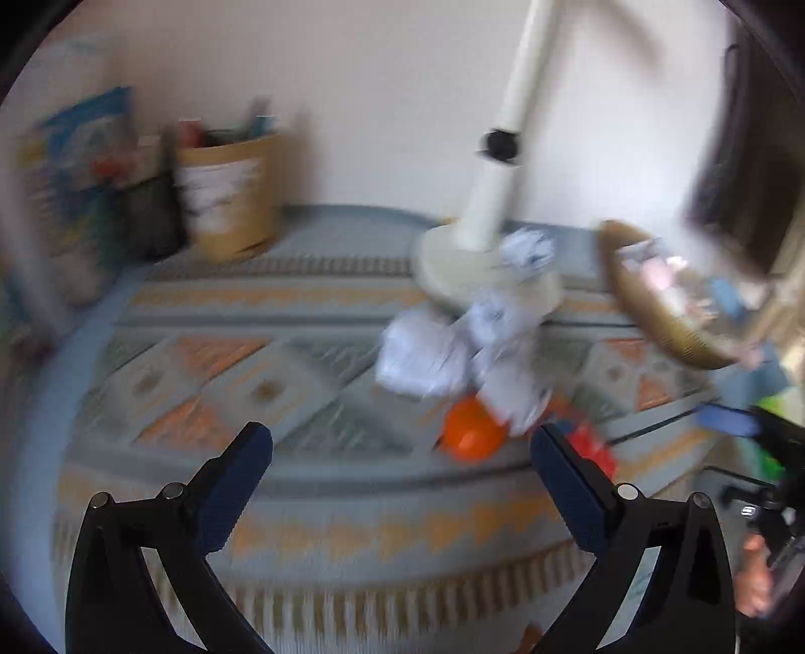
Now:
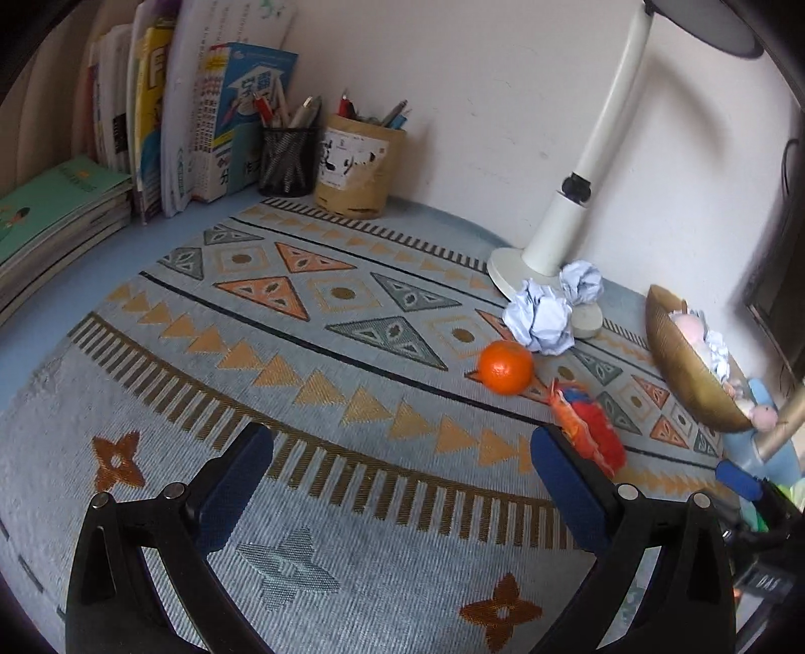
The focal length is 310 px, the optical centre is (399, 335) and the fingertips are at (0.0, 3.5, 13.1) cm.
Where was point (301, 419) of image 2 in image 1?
[294, 579]
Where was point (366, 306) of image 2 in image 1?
[299, 400]
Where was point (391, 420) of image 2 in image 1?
[376, 541]
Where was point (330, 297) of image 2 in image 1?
[256, 405]
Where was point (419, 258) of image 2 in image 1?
[336, 290]
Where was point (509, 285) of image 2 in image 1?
[448, 289]
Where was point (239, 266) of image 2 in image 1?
[147, 398]
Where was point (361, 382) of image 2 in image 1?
[332, 511]
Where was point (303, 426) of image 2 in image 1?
[300, 584]
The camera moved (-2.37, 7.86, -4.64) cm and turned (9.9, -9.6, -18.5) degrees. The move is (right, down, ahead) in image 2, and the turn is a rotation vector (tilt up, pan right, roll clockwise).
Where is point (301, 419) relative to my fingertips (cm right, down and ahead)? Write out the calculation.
Match in image 1: (294, 579)
Lens distortion: too large to triangulate
Depth by eye: about 15.2 cm
Right of the camera: about -5.1 cm
Down from the camera: about 4.4 cm
Offset = (right, down, depth) - fingertips = (-5.1, 4.4, 15.2) - (0.0, 3.5, 13.1) = (-5.1, 0.9, 2.1) cm
Is that point where the fingertips would close? no
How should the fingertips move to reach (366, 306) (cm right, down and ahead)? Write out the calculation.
Match in image 1: (299, 400)
Lens distortion: small
Corrected for the turn = (299, 400) rotated by (-9.9, 9.6, 18.5) degrees = (326, 426)
Shift in y = 426 - 306 = 120 px
Pixels from centre = 426 - 335 = 91 px
Depth = (focal length * move down - pixels from centre * move ahead) / shift = (310 * 7.86 - 91 * (-4.64)) / 120 = (2436.6 - (-422.24)) / 120 = 2858.84 / 120 = 23.8 cm
Right of the camera = (x - centre x) * depth / focal length = (366 - 399) * 23.8 / 310 = -2.5 cm
Down from the camera = (y - centre y) * depth / focal length = (306 - 335) * 23.8 / 310 = -2.2 cm
Offset = (right, down, depth) - fingertips = (-2.5, -2.2, 23.8) - (0.0, 3.5, 13.1) = (-2.5, -5.7, 10.7) cm
Is that point where the fingertips would close? no
